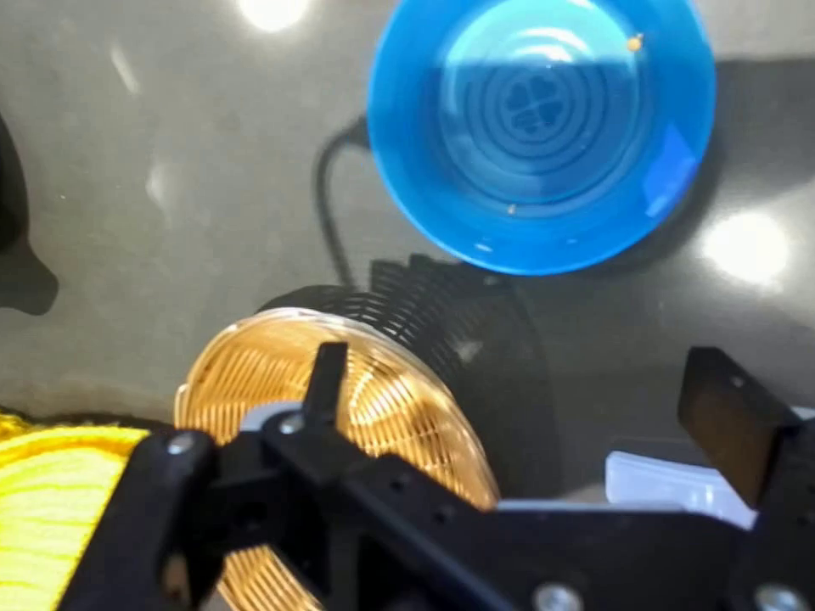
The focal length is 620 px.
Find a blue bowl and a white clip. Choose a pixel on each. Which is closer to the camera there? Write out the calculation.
Blue bowl: pixel (531, 241), depth ≈ 26.3 cm
White clip: pixel (666, 484), depth ≈ 29.7 cm
Depths: 26.3 < 29.7
Answer: blue bowl
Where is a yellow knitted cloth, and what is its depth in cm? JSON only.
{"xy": [20, 501], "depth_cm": 38.5}
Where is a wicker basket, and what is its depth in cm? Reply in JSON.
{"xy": [404, 382], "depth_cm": 30.9}
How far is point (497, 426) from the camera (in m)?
0.33
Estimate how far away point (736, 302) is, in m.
0.27
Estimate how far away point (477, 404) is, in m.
0.32
